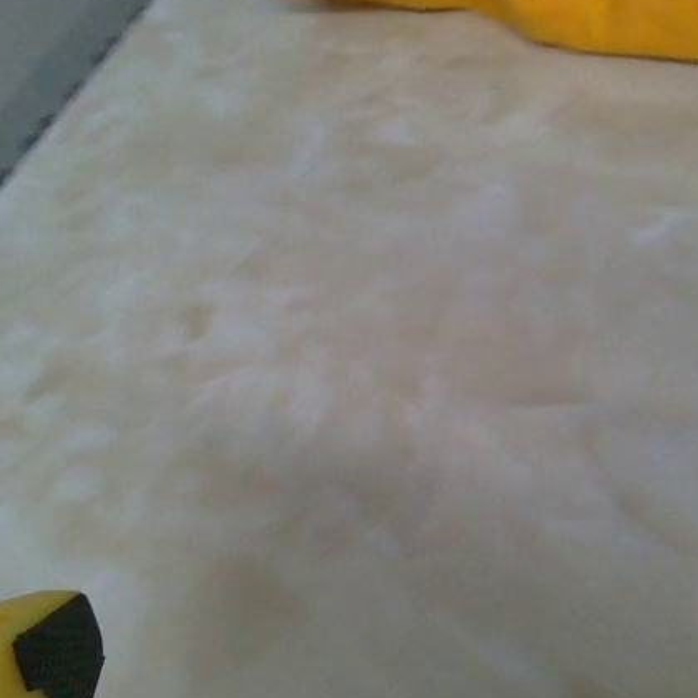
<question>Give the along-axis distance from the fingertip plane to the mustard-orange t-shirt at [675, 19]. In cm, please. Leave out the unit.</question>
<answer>15</answer>
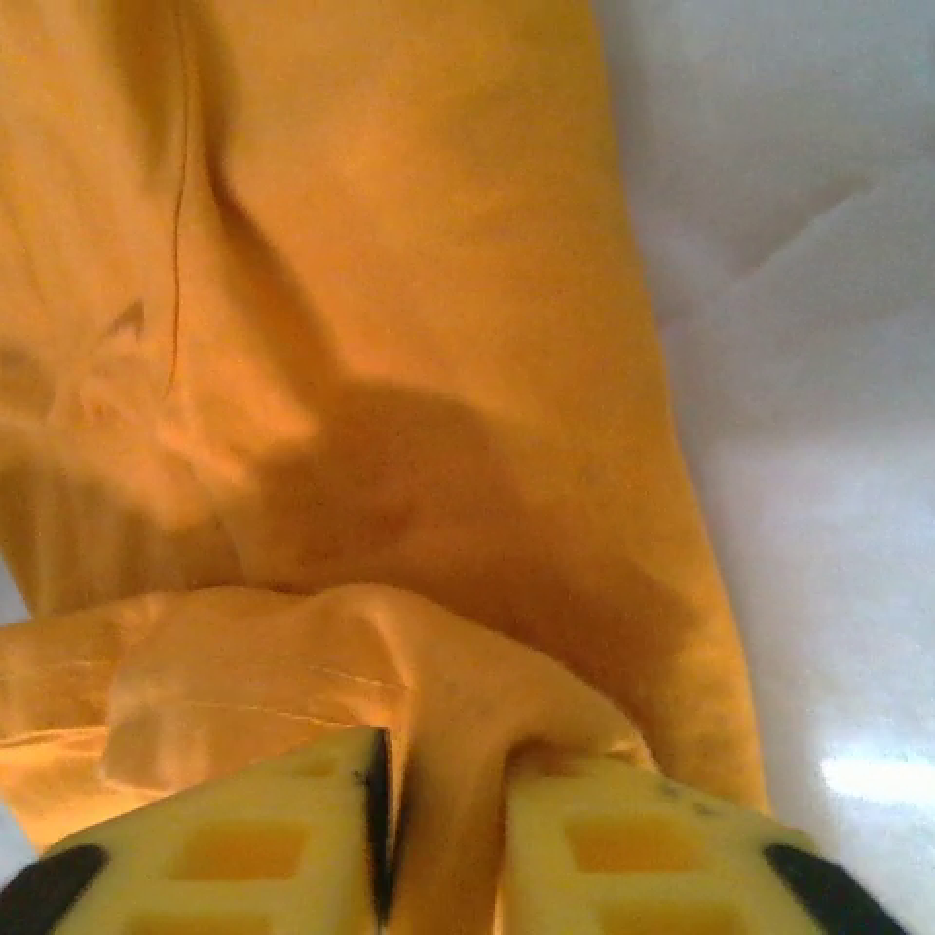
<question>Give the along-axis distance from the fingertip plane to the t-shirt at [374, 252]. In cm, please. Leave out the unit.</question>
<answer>5</answer>
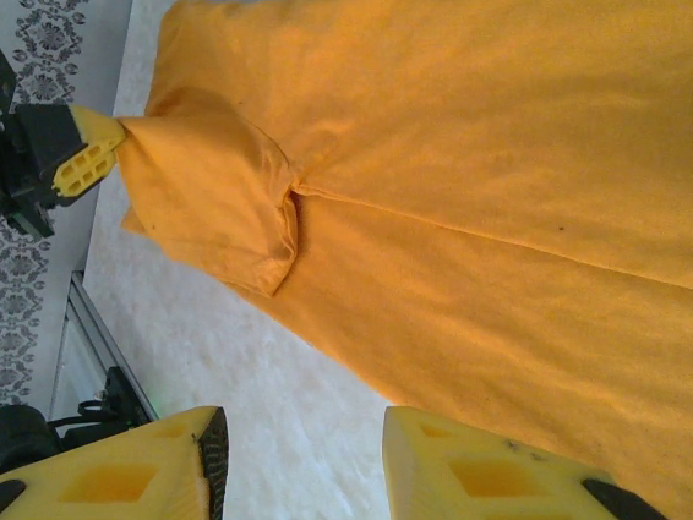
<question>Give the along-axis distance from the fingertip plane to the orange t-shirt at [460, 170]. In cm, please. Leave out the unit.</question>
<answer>13</answer>
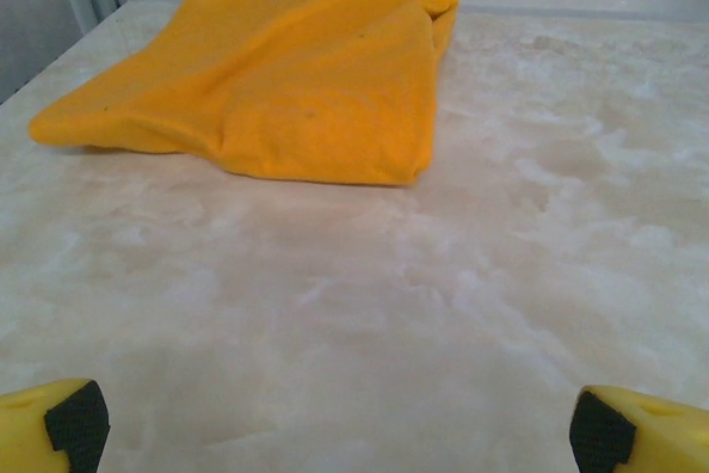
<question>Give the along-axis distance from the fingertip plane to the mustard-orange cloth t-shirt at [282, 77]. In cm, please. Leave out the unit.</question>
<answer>17</answer>
